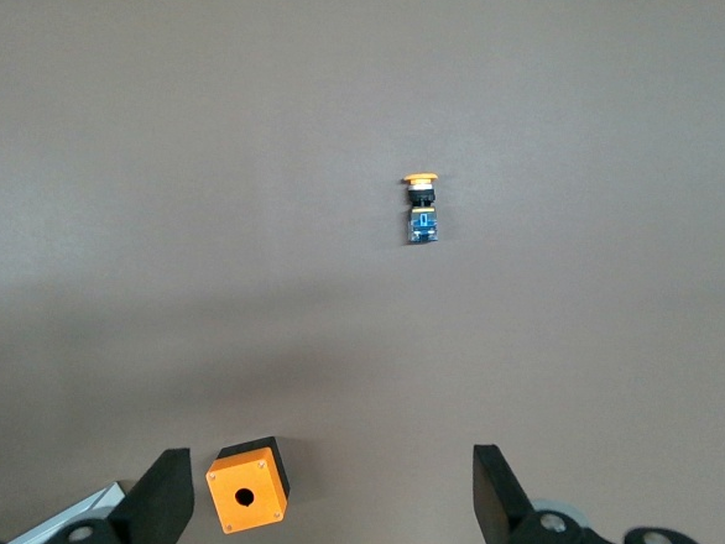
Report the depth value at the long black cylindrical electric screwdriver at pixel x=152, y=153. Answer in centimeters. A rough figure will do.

not in this picture

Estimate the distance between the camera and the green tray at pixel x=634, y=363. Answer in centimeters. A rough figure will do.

not in view

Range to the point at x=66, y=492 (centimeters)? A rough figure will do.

61 centimeters

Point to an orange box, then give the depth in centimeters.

x=248, y=485, 54 centimeters

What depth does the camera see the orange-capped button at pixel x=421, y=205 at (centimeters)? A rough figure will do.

54 centimeters

